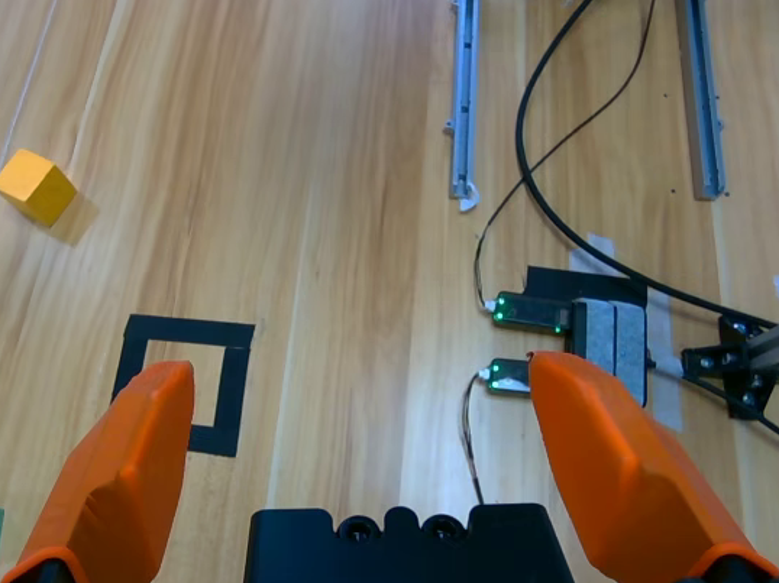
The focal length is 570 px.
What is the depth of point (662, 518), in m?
0.09
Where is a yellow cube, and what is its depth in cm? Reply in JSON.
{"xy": [31, 181], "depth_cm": 45.1}
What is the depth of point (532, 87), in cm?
48.0
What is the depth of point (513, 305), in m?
0.41
